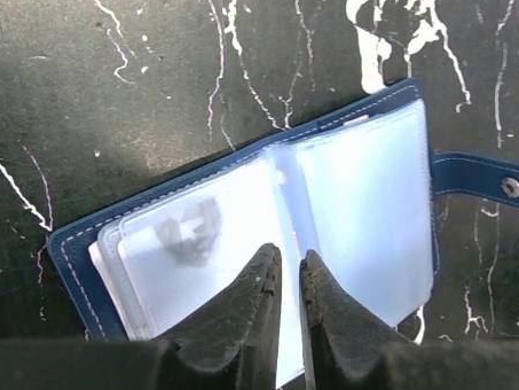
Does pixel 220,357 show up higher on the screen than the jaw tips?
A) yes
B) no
B)
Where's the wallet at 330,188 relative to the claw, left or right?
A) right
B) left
A)
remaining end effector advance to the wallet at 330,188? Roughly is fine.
4 centimeters
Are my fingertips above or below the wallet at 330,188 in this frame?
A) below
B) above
A)
